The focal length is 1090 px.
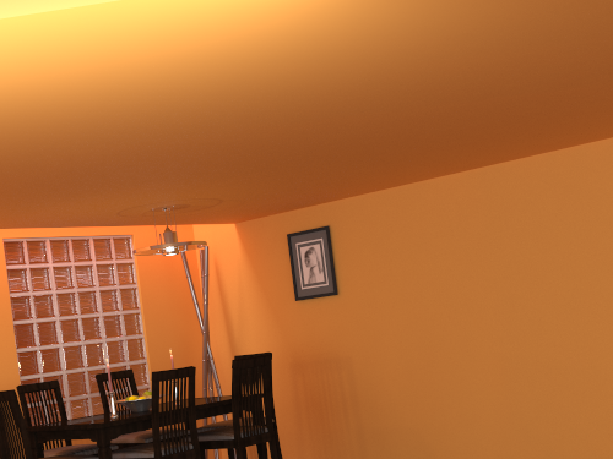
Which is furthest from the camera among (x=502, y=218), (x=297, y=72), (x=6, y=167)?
(x=502, y=218)

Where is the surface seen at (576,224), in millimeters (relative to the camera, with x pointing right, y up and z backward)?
(1460, 20, -6069)

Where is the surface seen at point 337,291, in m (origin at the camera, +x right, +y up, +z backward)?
(0.20, -0.41, -7.13)

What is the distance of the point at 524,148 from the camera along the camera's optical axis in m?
5.89

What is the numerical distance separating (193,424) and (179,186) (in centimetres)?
122

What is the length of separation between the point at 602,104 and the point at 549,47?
1349 millimetres

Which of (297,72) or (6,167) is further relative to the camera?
(6,167)

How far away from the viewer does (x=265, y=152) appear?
484 centimetres

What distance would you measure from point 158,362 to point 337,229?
5.23ft

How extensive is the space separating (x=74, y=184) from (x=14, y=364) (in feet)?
6.85

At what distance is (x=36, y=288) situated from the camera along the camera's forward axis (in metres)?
6.85

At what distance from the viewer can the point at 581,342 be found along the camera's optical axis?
6.05m

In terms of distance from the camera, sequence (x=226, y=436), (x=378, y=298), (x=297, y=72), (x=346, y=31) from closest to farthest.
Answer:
(x=346, y=31), (x=297, y=72), (x=226, y=436), (x=378, y=298)

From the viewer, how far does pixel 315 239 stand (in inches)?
284

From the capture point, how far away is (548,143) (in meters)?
5.84

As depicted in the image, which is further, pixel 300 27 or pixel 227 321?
pixel 227 321

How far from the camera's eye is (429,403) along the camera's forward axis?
21.9 feet

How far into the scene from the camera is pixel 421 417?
6726mm

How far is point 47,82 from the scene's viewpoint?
3.09 m

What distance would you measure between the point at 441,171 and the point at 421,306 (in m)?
0.87

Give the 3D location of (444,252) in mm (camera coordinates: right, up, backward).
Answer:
(820, -144, -6608)

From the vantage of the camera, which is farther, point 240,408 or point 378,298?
point 378,298

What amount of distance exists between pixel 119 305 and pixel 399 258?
1.95m
